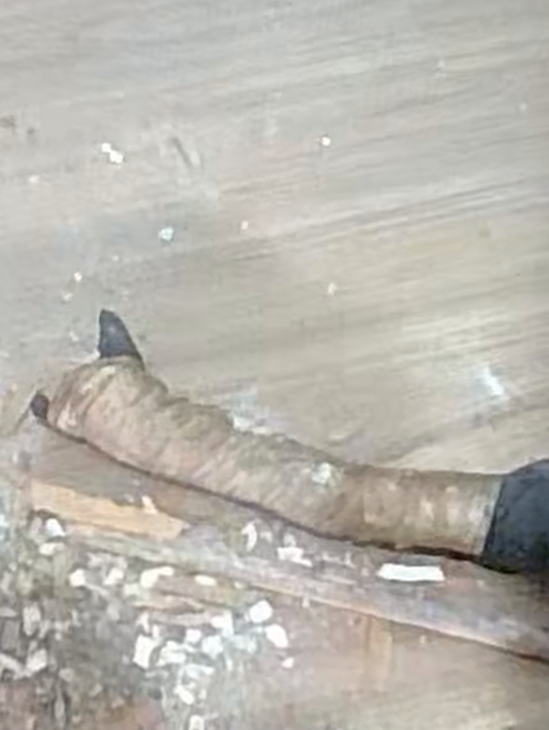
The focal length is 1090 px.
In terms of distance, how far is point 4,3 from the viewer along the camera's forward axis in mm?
824

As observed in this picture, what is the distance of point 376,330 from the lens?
2.158ft

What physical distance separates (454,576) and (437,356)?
0.435 feet

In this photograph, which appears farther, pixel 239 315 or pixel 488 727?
pixel 239 315

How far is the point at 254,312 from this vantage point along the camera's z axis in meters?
0.658

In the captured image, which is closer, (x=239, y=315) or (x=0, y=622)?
(x=0, y=622)

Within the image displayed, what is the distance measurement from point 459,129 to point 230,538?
1.126ft

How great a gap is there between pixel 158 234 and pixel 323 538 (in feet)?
0.733

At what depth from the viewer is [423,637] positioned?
554 mm

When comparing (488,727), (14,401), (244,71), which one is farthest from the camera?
(244,71)

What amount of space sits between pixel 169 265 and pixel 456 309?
0.574 ft

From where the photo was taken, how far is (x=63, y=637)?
0.539 metres

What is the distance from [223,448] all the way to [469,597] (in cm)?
13.7

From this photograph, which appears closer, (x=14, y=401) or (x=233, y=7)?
(x=14, y=401)

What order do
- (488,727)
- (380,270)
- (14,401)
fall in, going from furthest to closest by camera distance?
(380,270) → (14,401) → (488,727)

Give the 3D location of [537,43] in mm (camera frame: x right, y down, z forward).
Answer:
(199, -243, 821)

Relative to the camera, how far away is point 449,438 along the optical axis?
61.7cm

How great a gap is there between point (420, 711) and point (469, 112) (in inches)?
16.03

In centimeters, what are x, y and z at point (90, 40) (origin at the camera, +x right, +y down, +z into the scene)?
(-13.8, -24.5, 79.6)

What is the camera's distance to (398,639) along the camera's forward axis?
0.553 m

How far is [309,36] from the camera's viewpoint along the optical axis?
2.625 feet

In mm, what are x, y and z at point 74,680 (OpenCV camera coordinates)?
(-94, 145, 531)

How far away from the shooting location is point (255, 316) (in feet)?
2.150
